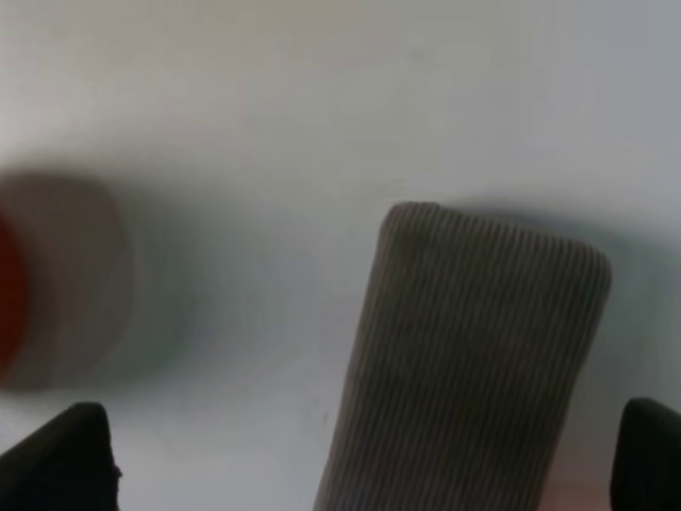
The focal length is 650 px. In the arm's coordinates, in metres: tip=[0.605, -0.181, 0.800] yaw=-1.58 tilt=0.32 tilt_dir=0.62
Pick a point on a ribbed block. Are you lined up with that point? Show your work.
Ribbed block: pixel (479, 351)
Going straight down, the gripper lands at: (390, 320)
Error right in the image ~ 0.024 m
Error up in the image ~ 0.002 m
Image right, in the arm's axes = (cos(yaw), sin(yaw)) = (cos(-1.58), sin(-1.58)) = (-0.009, -1.000)
Image up, in the arm's axes = (-sin(yaw), cos(yaw)) = (1.000, -0.009)
Move = error right * image right + error up * image up = 0.024 * (-0.009, -1.000) + 0.002 * (1.000, -0.009) = (0.002, -0.024) m
New position = tip + move = (0.605, -0.181) + (0.002, -0.024) = (0.607, -0.205) m
Length of the move = sqrt(0.002**2 + (-0.024)**2) = 0.024 m
Lined up (within 0.02 m)? 0.024 >= 0.02, so no
